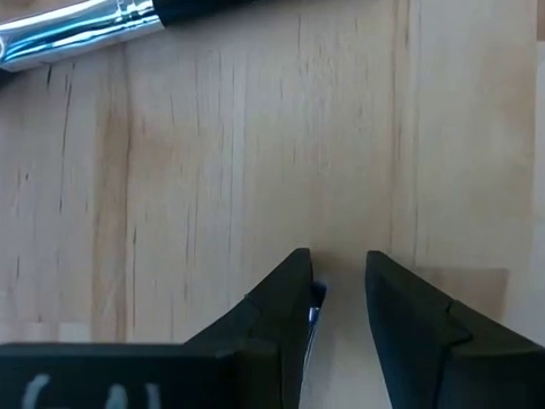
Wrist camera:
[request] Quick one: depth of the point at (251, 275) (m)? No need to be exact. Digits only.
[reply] 0.09
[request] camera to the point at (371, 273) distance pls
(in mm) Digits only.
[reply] 80
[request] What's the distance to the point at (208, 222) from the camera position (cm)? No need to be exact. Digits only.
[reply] 9
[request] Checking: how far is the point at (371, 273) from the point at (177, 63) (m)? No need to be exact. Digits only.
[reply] 0.07
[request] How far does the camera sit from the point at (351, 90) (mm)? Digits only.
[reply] 84
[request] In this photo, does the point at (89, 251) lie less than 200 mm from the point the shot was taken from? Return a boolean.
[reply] True
